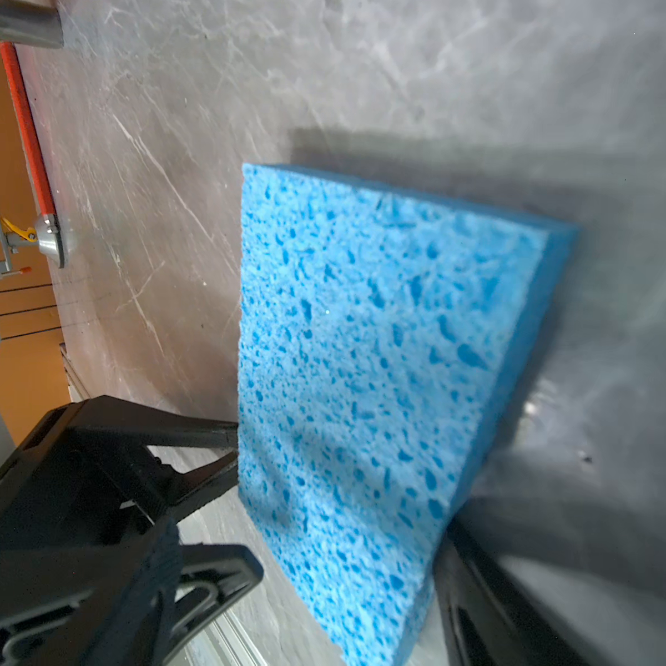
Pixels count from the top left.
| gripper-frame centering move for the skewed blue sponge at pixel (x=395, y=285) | Right by 17 millimetres; up by 62 millimetres. |
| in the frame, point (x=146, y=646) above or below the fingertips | Below. |
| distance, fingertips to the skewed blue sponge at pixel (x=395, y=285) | 64 millimetres. |
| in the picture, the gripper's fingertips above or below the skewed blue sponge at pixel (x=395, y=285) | Below. |
